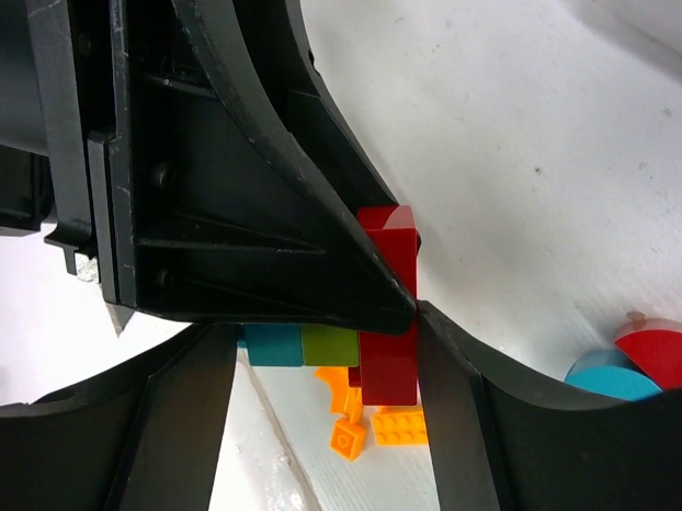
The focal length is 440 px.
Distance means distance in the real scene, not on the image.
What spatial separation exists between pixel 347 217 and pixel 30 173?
262 mm

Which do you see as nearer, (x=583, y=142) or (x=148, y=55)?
(x=148, y=55)

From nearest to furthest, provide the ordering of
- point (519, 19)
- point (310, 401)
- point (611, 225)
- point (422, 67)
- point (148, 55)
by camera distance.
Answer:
point (148, 55) → point (611, 225) → point (519, 19) → point (422, 67) → point (310, 401)

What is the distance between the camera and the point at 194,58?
0.090 metres

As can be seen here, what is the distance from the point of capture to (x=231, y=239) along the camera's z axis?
112 millimetres

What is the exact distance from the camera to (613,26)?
171 millimetres

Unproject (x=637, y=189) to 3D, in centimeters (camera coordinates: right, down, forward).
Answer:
(11.5, -2.6, 16.6)

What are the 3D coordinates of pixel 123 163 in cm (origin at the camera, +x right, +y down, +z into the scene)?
(-4.9, -2.0, 9.6)

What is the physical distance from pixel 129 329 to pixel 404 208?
311 millimetres

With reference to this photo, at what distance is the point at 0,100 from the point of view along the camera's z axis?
0.108 m

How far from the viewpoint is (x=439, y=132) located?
0.214 meters

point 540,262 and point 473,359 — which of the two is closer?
point 473,359

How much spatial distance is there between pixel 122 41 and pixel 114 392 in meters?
0.067

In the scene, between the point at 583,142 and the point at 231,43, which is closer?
the point at 231,43

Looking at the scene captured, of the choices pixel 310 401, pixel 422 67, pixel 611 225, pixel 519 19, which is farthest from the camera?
pixel 310 401

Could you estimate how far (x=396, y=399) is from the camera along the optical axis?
147 mm

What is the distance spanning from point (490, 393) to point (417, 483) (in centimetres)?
17.1

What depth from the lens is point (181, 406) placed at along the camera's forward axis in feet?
0.311

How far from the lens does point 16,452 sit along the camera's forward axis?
5.0 centimetres

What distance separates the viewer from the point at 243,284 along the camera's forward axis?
0.410 ft

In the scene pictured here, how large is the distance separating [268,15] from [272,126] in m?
0.056

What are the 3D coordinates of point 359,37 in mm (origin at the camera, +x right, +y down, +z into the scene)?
(10, -122, 242)

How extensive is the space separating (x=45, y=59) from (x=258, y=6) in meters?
0.066
